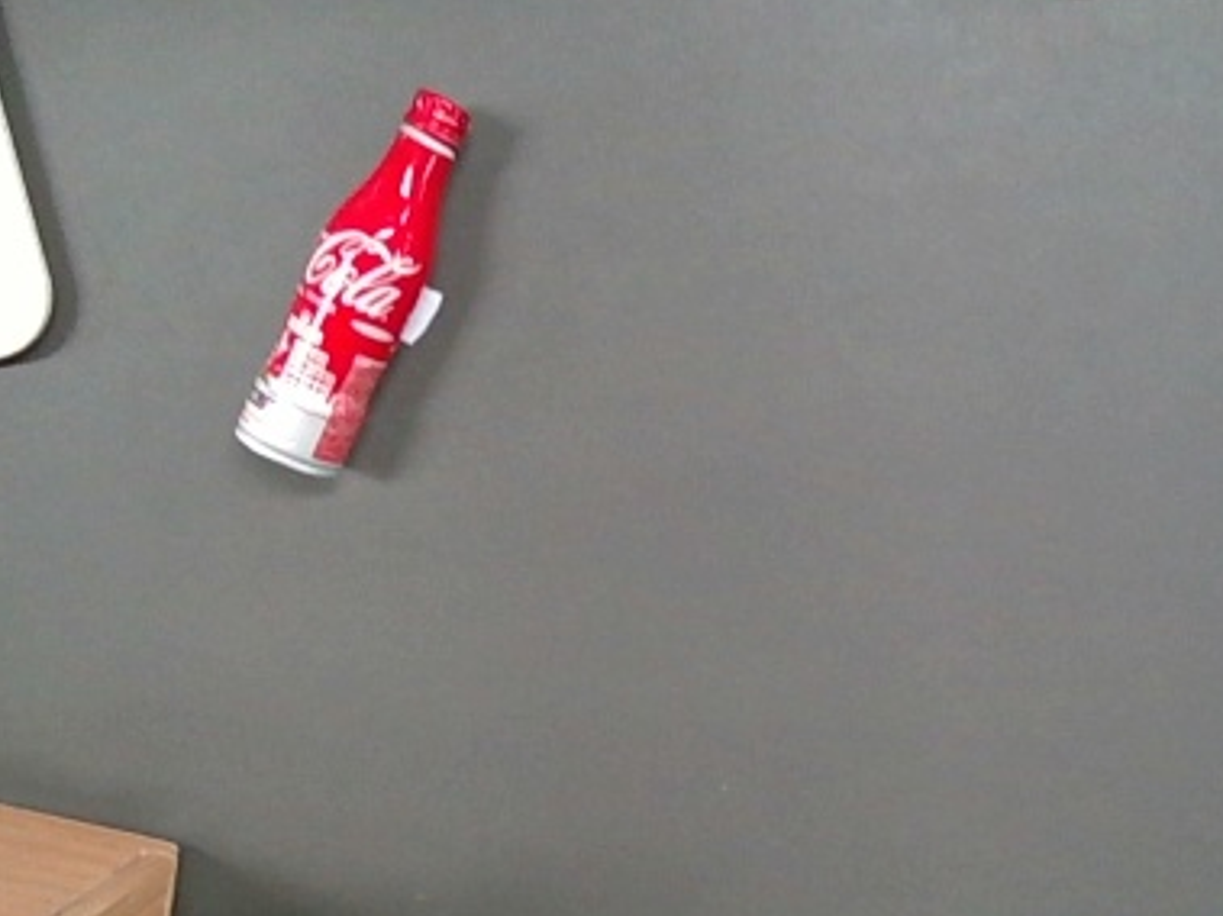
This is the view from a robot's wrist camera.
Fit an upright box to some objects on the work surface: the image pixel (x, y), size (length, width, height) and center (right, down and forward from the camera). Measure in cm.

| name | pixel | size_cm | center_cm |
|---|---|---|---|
| red cola bottle | [363, 295] | [18.5, 5.4, 5.1] | [-11.0, -7.9, 62.9] |

